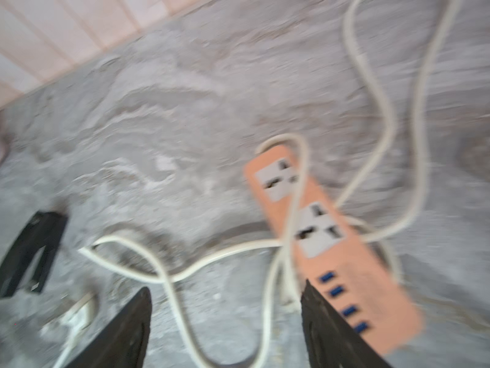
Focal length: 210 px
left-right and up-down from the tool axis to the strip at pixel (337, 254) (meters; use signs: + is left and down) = -0.082, 0.028
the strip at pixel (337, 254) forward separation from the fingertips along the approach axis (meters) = 0.054
